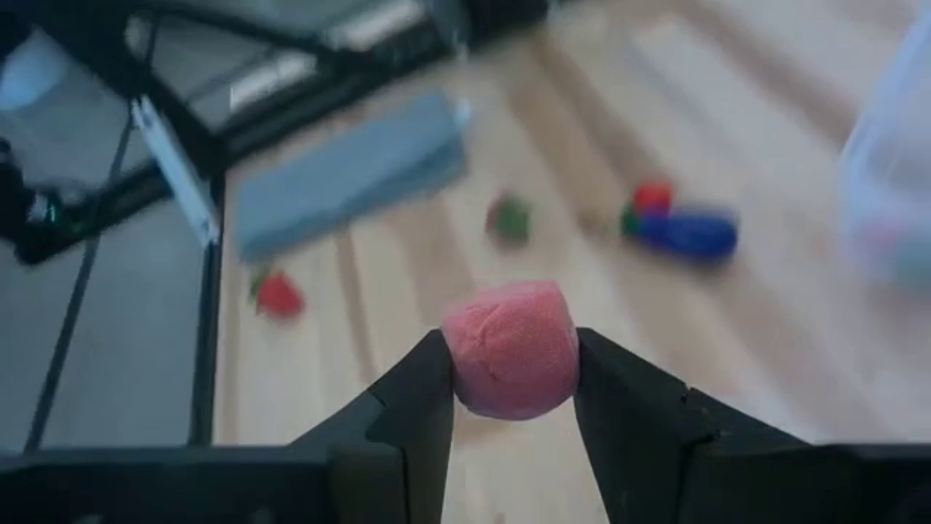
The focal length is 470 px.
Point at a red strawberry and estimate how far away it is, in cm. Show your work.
Position in the image: (280, 300)
Edges: (252, 294), (300, 294)
Apparent size = 300 − 252 = 48 px
True size ≈ 3.8 cm
Depth = focal length × true size ÷ apparent size = 470 × 3.8 ÷ 48 = 37.2 cm
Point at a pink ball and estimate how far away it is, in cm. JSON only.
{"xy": [509, 329], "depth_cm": 9.5}
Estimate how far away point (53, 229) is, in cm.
56.5
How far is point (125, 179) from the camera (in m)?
0.59
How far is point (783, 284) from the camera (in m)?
0.29
